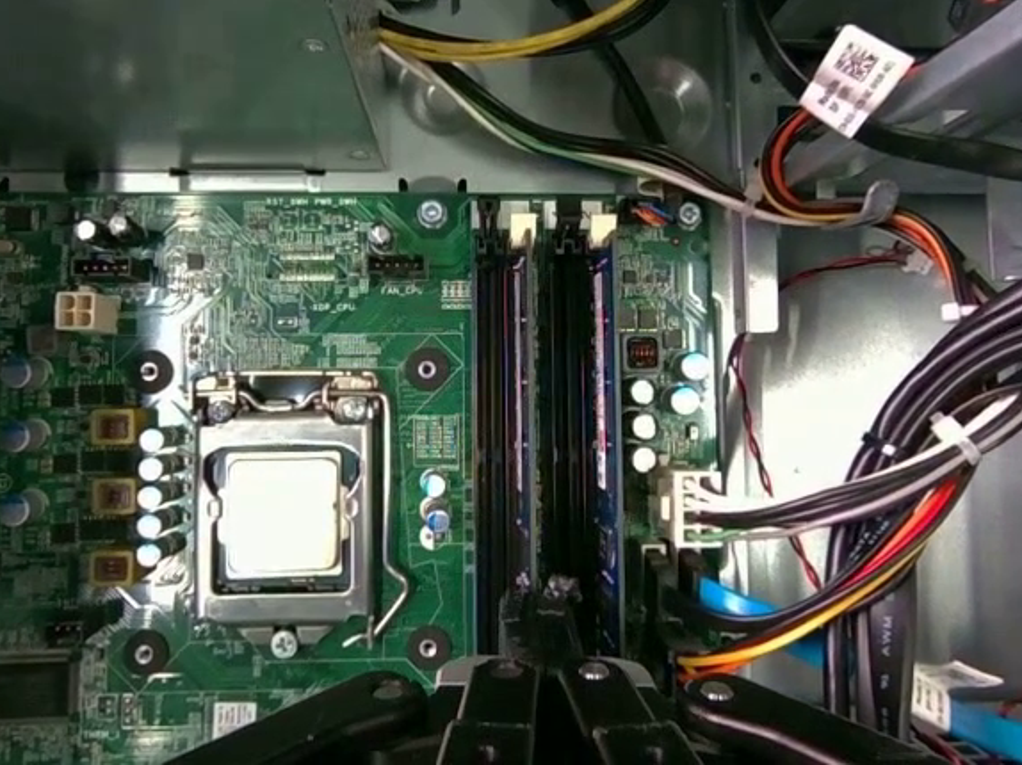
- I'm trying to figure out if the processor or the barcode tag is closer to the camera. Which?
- The barcode tag
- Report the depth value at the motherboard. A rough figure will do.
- 20 centimetres
